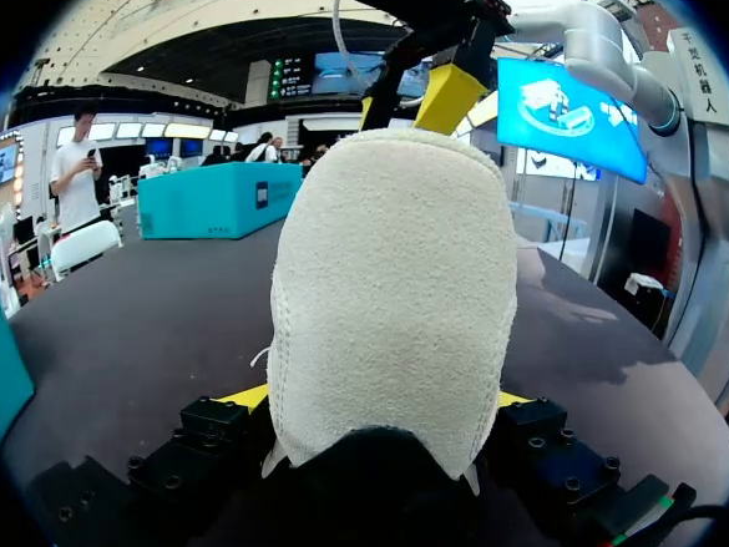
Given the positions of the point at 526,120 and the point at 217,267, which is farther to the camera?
the point at 526,120

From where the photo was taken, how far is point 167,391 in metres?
0.12

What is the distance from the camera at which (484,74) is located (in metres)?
0.09

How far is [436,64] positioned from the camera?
100mm

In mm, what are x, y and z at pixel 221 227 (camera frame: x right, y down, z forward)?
(-261, -86, 426)

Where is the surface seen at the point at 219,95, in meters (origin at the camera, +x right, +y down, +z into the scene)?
(-4.129, -5.090, 5.368)

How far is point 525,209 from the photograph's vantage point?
6.216 feet

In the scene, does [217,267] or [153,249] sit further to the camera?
[153,249]

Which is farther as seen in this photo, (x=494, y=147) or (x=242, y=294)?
(x=494, y=147)

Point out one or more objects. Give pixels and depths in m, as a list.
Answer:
- shoe (396, 294): 0.053 m

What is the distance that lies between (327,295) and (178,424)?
12.7 centimetres

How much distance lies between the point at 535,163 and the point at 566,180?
0.89 m

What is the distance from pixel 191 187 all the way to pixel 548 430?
1.828 feet

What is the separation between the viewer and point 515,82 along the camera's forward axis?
1120 millimetres

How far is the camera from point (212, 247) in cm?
39.0

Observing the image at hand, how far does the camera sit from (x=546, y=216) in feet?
6.43

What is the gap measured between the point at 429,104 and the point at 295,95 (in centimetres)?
740.8

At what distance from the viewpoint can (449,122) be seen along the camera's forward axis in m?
0.11
